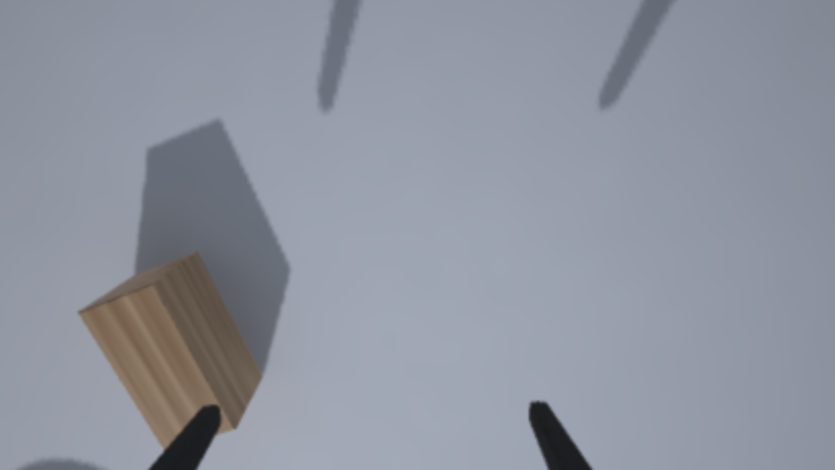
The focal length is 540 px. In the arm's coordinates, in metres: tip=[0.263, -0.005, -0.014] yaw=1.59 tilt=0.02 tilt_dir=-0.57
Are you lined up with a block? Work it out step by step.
Block: pixel (174, 346)
Where the gripper would land: (383, 322)
Error right in the image ≈ -0.076 m
Error up in the image ≈ 0.009 m, after correcting for the viewing angle (in raw pixels, the point is below the landing spot)
Image right, in the arm's axes = (cos(yaw), sin(yaw)) = (cos(1.59), sin(1.59)) = (-0.019, 1.000)
Image up, in the arm's axes = (-sin(yaw), cos(yaw)) = (-1.000, -0.019)
Move = error right * image right + error up * image up = -0.076 * (-0.019, 1.000) + 0.009 * (-1.000, -0.019) = (-0.008, -0.076) m
New position = tip + move = (0.263, -0.005) + (-0.008, -0.076) = (0.255, -0.081) m
Length of the move = sqrt((-0.008)^2 + (-0.076)^2) = 0.076 m
Lined up (within 0.02 m)? 0.076 >= 0.02, so no
